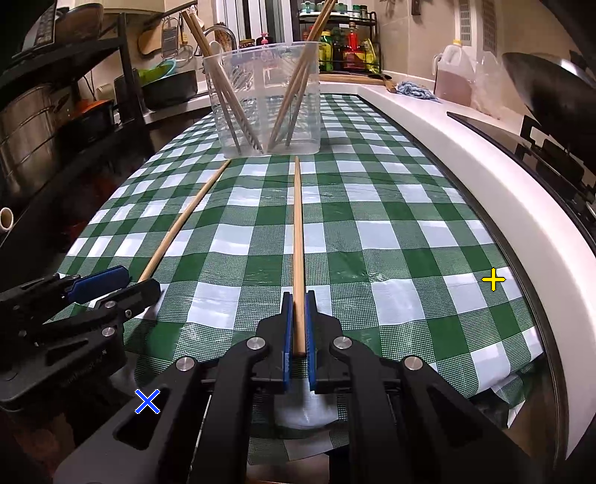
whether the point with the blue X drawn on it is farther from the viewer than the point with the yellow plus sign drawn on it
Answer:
No.
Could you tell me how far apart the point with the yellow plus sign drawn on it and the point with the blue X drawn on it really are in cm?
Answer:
21.9 cm.
